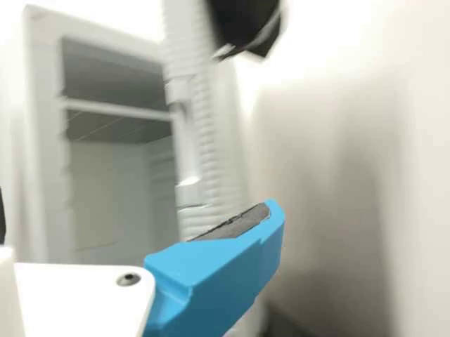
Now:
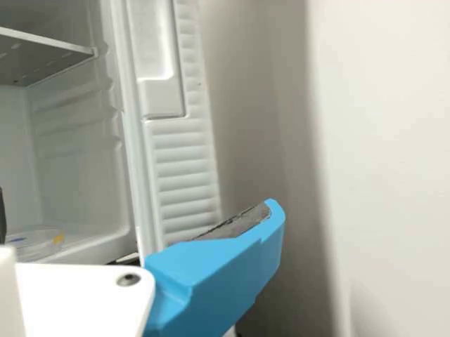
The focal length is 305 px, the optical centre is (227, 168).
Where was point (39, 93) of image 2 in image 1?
[155, 148]
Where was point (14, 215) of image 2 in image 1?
[134, 243]
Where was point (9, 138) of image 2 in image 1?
[133, 183]
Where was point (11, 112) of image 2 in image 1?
[135, 163]
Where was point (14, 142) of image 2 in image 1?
[136, 186]
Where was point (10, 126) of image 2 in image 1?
[134, 173]
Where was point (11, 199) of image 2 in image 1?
[132, 230]
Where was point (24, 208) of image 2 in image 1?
[141, 238]
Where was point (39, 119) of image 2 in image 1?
[155, 168]
